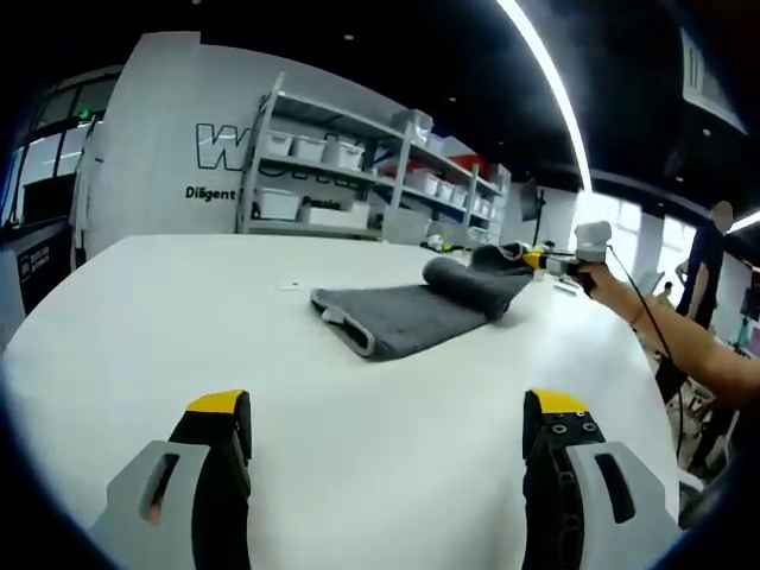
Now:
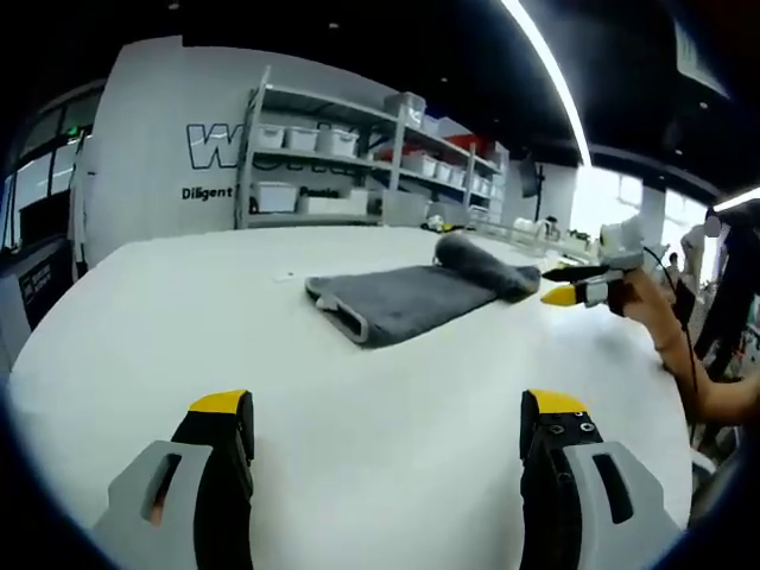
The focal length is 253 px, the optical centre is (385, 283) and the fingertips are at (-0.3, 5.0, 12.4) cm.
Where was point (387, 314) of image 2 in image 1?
[392, 330]
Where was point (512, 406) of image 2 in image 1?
[506, 421]
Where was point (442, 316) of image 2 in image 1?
[442, 335]
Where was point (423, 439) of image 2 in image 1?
[424, 449]
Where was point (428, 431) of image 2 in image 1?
[429, 441]
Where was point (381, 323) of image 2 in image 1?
[387, 339]
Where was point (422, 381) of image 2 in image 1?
[422, 395]
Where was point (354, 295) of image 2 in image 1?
[360, 309]
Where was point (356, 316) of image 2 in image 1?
[363, 330]
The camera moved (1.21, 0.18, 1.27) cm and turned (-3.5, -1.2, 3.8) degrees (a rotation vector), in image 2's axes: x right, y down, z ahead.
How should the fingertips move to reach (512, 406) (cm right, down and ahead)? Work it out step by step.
Match in image 1: (506, 421)
Lens distortion: too large to triangulate
Estimated depth ≈ 15.9 cm
Right of the camera ≈ 9.8 cm
Down from the camera ≈ 9.4 cm
From the fingertips = (right, down, depth) - fingertips = (9.8, 9.4, 15.9) - (-0.3, 5.0, 12.4) = (10.1, 4.4, 3.5) cm
Between the fingers? no
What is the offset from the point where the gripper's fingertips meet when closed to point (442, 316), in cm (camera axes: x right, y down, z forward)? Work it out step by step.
Match in image 1: (442, 335)
Lens distortion: small
Without the rotation = (442, 335) rotated by (3.5, 1.2, -3.8) degrees = (450, 315)
Shift in x = 450 - 442 = 8 px, too small to triangulate
Estimated depth ≈ 29.0 cm
Right of the camera ≈ 6.7 cm
Down from the camera ≈ 3.8 cm
From the fingertips = (right, down, depth) - fingertips = (6.7, 3.8, 29.0) - (-0.3, 5.0, 12.4) = (7.0, -1.2, 16.6) cm
Between the fingers? no
